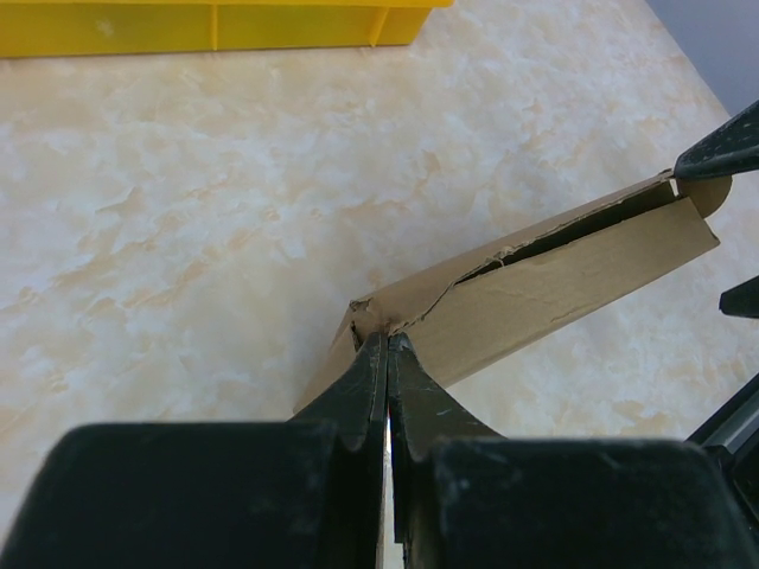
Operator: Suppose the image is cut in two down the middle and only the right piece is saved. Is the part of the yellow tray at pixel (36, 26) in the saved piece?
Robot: no
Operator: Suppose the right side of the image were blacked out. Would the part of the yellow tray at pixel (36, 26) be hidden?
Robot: no
